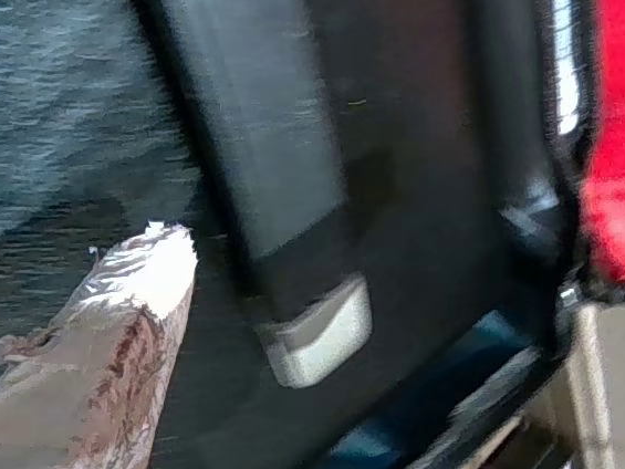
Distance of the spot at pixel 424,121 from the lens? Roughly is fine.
217 mm
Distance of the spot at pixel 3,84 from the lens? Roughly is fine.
145 mm
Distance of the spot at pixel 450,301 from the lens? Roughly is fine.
244 mm
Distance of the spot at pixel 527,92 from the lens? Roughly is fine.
231 mm
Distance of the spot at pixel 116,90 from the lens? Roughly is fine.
157 mm
